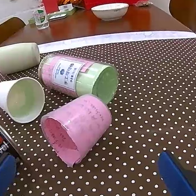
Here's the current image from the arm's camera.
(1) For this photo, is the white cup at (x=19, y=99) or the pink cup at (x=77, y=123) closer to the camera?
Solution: the pink cup
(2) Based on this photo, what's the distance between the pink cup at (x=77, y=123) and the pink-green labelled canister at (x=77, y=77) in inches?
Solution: That's roughly 3.7 inches.
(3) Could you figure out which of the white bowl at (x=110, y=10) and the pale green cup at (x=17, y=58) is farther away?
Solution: Farther: the white bowl
